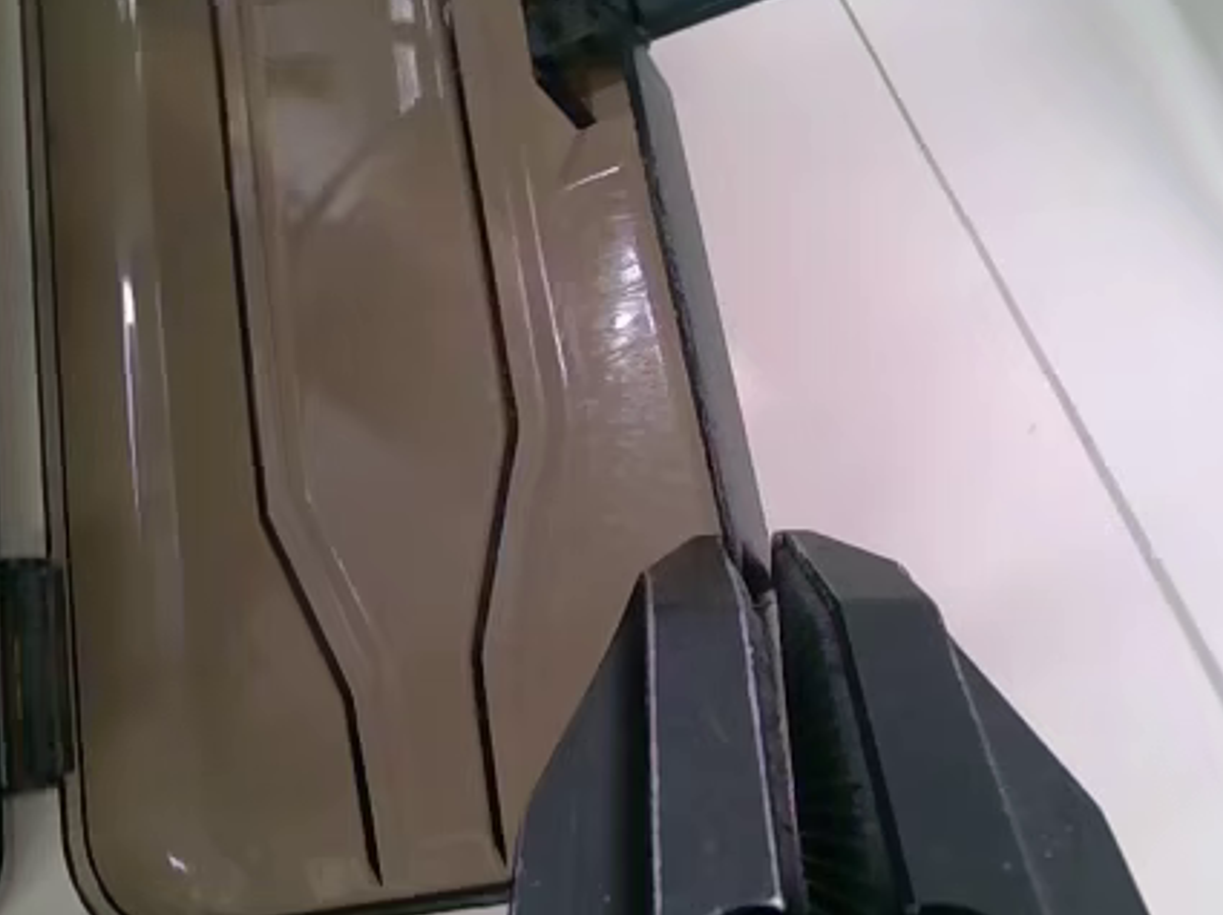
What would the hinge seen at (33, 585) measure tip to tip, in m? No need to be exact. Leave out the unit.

0.03

